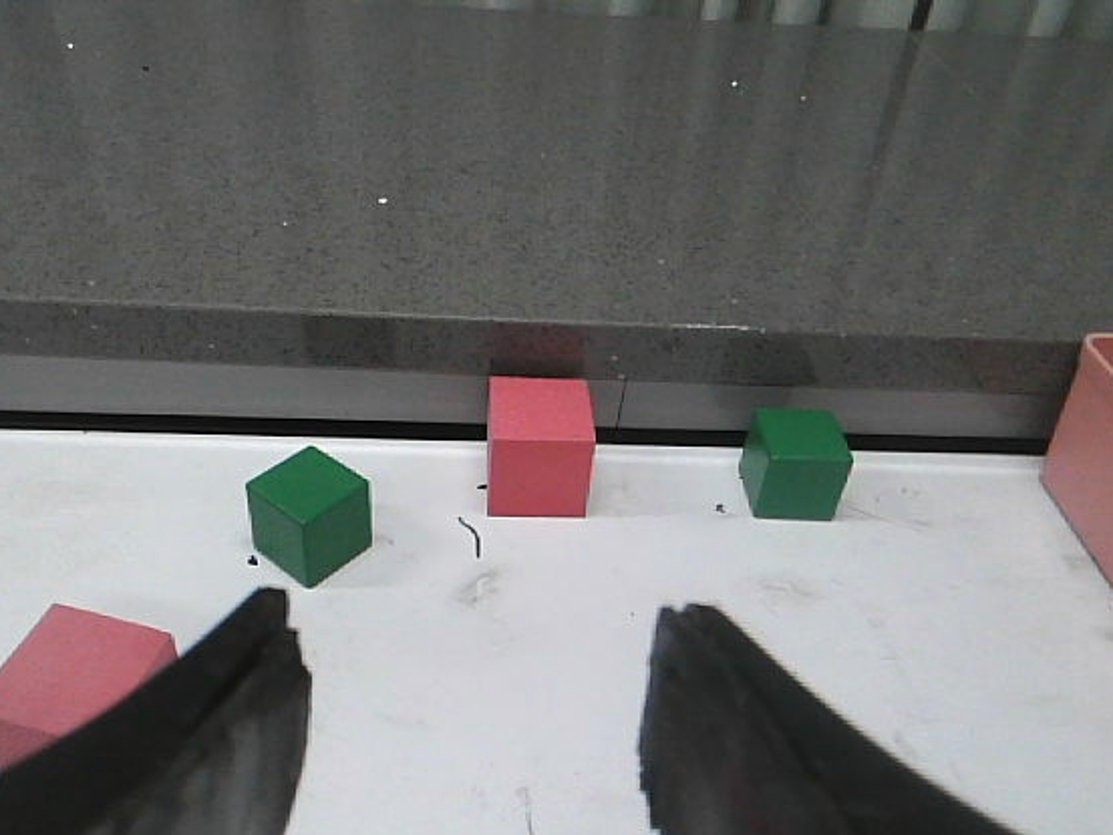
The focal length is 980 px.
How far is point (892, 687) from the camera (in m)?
0.506
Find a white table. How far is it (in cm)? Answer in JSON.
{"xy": [516, 725], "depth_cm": 47.7}
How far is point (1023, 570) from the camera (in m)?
0.574
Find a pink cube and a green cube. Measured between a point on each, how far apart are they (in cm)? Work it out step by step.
Pink cube: at (540, 447), depth ≈ 55.3 cm
Green cube: at (310, 514), depth ≈ 51.4 cm
Difference in the image plane ≈ 12.6 cm
Depth difference = 55.3 − 51.4 = 3.9 cm
Straight-line distance = √(difference in the image plane² + depth difference²) = √(12.6² + 3.9²) = 13.2 cm
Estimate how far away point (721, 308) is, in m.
0.605
